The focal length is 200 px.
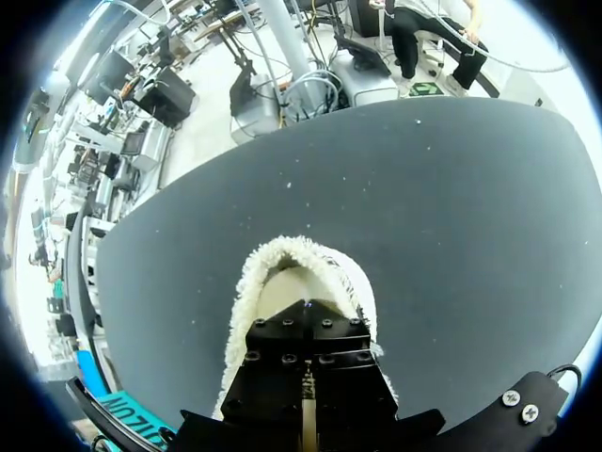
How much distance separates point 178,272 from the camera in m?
0.175

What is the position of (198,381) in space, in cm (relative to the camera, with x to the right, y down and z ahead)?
(-11.9, 16.5, 14.8)

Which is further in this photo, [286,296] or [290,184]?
[290,184]

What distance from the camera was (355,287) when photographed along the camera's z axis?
86 millimetres

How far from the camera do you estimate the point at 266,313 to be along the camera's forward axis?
98 millimetres

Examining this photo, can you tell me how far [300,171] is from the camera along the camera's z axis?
0.508ft

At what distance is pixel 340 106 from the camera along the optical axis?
833 mm

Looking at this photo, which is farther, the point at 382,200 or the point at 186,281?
the point at 186,281

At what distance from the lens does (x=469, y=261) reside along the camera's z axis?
107 millimetres

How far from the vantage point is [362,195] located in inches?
5.43

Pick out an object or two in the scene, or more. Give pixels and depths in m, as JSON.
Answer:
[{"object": "shoe", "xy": [301, 273], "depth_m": 0.099}]

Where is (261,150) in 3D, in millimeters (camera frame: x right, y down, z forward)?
(-43, -76, 171)

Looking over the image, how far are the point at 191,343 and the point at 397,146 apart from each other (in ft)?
0.874

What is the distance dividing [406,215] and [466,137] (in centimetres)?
10.2

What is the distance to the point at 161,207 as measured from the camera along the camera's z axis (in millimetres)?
204

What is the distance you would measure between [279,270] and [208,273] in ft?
0.329

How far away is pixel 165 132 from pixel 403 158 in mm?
2060

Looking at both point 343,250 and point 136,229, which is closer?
point 343,250
